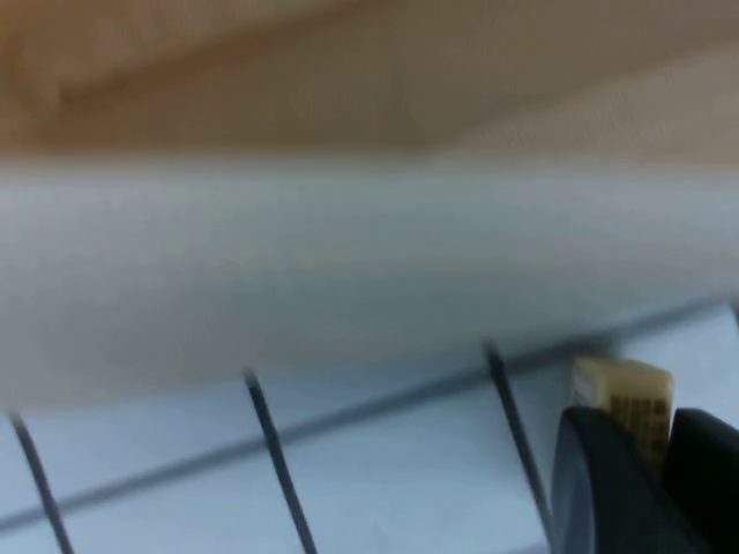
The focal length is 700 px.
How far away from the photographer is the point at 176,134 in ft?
0.48

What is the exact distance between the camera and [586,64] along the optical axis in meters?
0.14

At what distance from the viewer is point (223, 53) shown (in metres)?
0.14

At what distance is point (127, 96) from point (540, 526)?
12.5 cm

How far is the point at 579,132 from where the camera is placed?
0.476 feet

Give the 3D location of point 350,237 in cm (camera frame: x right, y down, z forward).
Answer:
(-0.3, -1.0, 14.7)

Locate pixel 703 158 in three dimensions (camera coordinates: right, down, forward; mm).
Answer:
(70, -26, 145)

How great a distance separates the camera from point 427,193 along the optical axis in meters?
0.15

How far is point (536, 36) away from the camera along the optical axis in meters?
0.14

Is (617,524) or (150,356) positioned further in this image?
(150,356)

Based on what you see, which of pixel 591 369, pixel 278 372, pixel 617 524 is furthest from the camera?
pixel 278 372

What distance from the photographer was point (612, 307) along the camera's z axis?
147 mm

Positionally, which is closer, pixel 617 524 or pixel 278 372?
pixel 617 524

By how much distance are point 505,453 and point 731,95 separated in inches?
3.44

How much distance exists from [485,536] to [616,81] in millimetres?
99

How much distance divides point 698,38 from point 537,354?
7.2cm

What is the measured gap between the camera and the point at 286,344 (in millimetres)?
148

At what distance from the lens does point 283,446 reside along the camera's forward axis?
14.9 cm

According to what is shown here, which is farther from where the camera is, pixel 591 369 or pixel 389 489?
pixel 389 489

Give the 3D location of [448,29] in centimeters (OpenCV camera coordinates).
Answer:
(1.7, -5.3, 14.4)

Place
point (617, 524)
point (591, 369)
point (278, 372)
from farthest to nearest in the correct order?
point (278, 372) → point (591, 369) → point (617, 524)

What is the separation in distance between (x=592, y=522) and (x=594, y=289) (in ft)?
0.25

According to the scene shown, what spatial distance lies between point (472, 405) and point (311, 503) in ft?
0.13
